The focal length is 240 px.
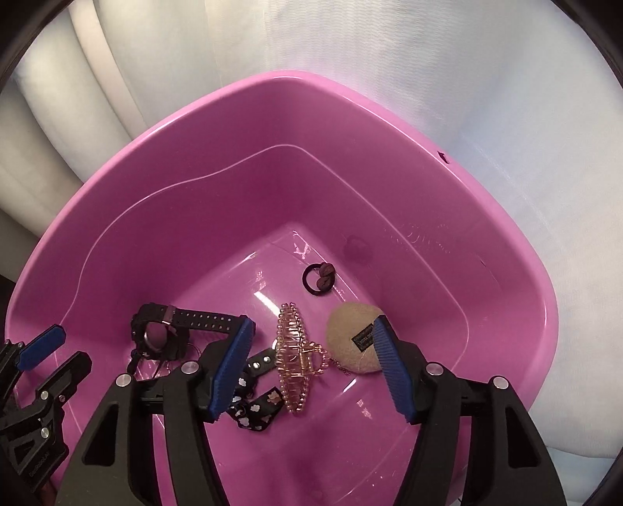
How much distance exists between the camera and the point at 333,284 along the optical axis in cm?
26.0

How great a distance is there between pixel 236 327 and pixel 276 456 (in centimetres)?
20.6

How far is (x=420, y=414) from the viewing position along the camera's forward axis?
2.37 inches

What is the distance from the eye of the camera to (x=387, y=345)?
0.320 ft

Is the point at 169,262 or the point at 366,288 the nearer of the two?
the point at 169,262

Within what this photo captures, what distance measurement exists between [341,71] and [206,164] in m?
0.12

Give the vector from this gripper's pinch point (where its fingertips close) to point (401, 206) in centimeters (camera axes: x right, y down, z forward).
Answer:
(5.4, -7.3, 0.8)

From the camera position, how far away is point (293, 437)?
207 millimetres

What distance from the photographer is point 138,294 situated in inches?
7.85

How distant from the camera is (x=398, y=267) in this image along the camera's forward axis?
17.5 centimetres

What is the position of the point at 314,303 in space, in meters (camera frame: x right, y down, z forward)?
(0.002, 0.040, 0.261)

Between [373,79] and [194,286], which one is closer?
[373,79]

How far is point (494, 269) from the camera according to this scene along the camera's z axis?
9.9 centimetres

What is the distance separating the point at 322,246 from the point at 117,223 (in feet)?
0.69

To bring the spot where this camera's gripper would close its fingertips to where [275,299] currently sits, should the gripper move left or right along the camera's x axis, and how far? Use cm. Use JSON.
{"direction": "left", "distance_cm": 4.2}

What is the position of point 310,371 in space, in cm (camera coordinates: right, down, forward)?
(-0.2, 10.1, 21.4)

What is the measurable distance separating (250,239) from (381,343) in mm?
205

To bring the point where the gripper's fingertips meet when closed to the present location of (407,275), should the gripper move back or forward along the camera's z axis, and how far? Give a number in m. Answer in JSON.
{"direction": "forward", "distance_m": 0.042}

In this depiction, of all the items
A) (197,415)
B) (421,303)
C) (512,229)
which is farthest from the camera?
(421,303)

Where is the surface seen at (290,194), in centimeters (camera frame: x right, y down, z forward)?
(-2.2, -7.4, 23.8)

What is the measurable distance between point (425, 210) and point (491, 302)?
0.217 feet

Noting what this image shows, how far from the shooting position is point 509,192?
0.12 metres

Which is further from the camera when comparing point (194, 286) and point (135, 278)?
point (194, 286)

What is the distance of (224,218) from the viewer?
8.65 inches

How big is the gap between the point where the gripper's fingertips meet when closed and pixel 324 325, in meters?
0.13

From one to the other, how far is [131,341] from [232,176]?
0.788 ft

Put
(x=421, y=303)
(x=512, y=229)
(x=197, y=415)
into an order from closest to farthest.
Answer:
(x=197, y=415) < (x=512, y=229) < (x=421, y=303)
